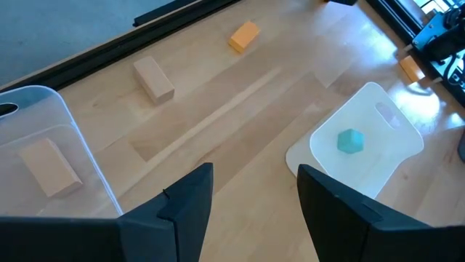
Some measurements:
<question>Scrolling through this picture from its upper end, which of the orange block at [248, 32] or the teal block at [351, 138] do you come across first?
1. the orange block
2. the teal block</question>
<answer>1.</answer>
<question>To move the view from the orange block at [248, 32] over to the teal block at [351, 138], should the camera pan left or right?
1. left
2. right</question>
<answer>2.</answer>
<question>Suppose a straight sweep across the picture passes the teal block at [351, 138] and then the orange block at [248, 32]. Does it end on the left or right side?
1. left
2. right</question>
<answer>1.</answer>
